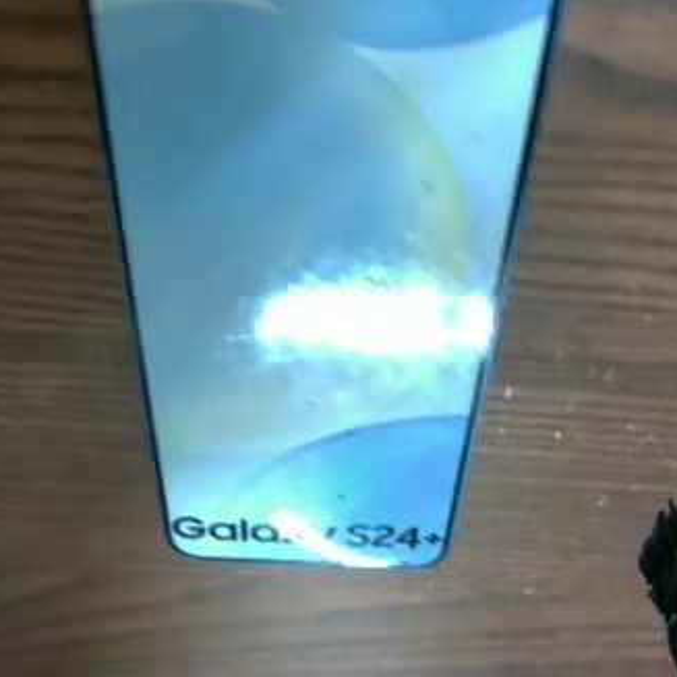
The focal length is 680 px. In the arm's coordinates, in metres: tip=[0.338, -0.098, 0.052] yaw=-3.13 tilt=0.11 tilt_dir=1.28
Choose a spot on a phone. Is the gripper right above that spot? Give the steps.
Phone: pixel (309, 245)
Spot straight below the gripper: (294, 340)
Gap right in the picture ≈ 0.002 m
Gap up in the picture ≈ 0.022 m
Picture right, in the arm's axes = (cos(yaw), sin(yaw)) = (cos(-3.13), sin(-3.13)) = (-1.000, -0.012)
Picture up, in the arm's axes = (-sin(yaw), cos(yaw)) = (0.012, -1.000)
Move = gap right × picture right + gap up × picture up = 0.002 × (-1.000, -0.012) + 0.022 × (0.012, -1.000) = (-0.002, -0.022) m
Target = tip + move = (0.338, -0.098) + (-0.002, -0.022) = (0.336, -0.120) m
Distance to move = √((-0.002)² + (-0.022)²) = 0.022 m
Lined up (within 0.02 m)? 0.022 ≥ 0.02, so no
